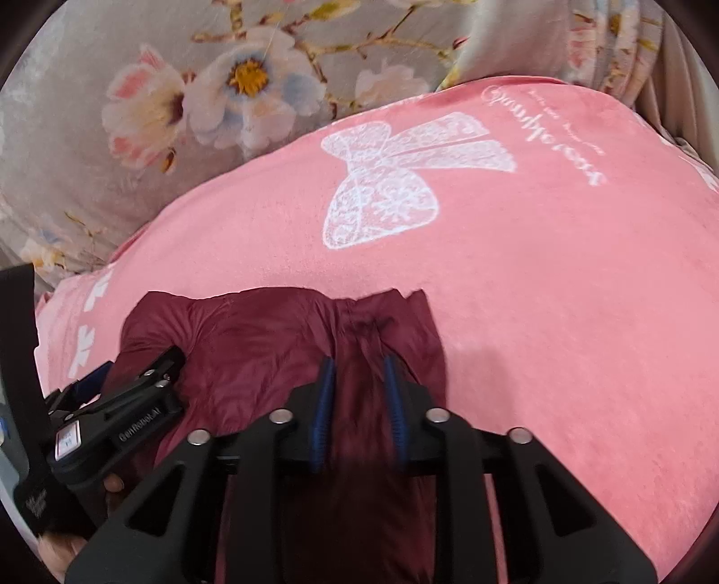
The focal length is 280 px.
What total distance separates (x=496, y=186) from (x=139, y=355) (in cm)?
33.4

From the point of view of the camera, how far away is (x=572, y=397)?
108mm

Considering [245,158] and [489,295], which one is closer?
[489,295]

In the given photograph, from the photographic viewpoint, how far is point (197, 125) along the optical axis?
0.325 metres

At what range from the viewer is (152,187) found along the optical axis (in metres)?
0.377

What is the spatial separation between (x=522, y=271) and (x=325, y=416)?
157 mm

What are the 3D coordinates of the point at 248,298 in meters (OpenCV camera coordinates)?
(-0.076, 0.004, 0.178)

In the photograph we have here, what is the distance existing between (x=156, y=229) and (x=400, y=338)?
0.476m

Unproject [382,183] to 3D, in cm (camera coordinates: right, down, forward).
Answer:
(2.4, -11.0, 26.5)

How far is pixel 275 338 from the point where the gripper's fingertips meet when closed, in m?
0.055

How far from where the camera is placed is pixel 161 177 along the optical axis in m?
0.370

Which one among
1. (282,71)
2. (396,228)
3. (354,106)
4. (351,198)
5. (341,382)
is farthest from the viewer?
(354,106)

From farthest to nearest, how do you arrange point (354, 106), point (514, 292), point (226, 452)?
point (354, 106)
point (514, 292)
point (226, 452)

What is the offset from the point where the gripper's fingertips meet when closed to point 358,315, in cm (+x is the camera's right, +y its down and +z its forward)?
(-0.2, -2.3, 2.2)

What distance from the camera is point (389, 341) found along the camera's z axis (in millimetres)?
138

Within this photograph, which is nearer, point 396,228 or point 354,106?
point 396,228

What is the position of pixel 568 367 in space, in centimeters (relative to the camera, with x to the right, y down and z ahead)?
(11.7, 4.3, 11.8)

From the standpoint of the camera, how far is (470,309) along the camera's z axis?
161mm

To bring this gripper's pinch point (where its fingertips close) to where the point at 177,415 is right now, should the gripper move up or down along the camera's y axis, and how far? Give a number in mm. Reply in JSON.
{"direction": "down", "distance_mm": 34}

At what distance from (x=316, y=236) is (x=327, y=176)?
0.105m

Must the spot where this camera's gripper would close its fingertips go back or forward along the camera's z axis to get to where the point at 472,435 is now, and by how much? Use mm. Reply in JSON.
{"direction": "back", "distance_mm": 64}

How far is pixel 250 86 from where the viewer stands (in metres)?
0.308

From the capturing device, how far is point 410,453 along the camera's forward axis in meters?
0.065

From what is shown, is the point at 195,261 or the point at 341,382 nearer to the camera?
the point at 341,382

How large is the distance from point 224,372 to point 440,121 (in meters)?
0.398

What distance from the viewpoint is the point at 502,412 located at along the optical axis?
0.119m

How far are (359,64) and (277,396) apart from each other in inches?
17.73
